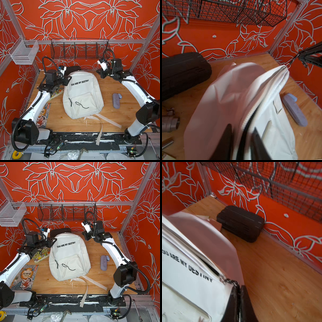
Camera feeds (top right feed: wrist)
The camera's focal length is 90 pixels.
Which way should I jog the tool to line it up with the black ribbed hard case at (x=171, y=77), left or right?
That's left.
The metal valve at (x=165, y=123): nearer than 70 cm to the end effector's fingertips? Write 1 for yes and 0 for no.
1
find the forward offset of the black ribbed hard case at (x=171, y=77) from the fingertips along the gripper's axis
The black ribbed hard case at (x=171, y=77): 22.7 cm.
